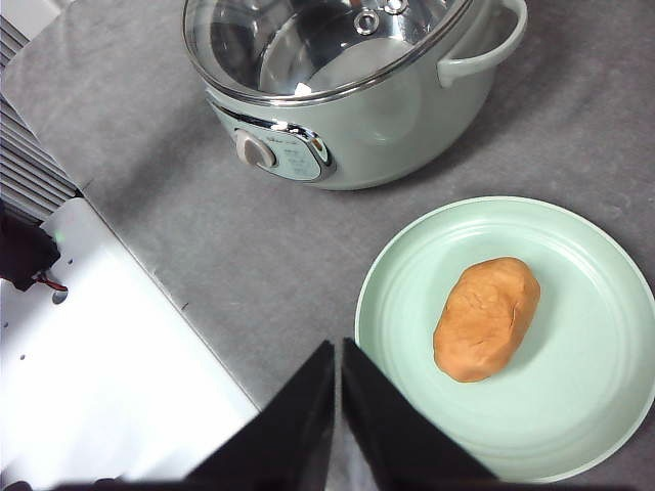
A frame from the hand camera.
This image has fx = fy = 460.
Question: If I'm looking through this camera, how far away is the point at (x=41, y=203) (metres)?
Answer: 1.547

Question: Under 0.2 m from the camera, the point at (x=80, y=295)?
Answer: No

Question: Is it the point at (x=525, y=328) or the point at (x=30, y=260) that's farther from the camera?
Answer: point at (x=30, y=260)

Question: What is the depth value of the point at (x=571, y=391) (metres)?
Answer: 0.309

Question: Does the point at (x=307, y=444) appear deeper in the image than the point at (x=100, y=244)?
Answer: No

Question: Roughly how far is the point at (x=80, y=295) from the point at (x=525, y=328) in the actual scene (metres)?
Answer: 0.422

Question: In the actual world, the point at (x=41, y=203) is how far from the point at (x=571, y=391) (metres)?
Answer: 1.697

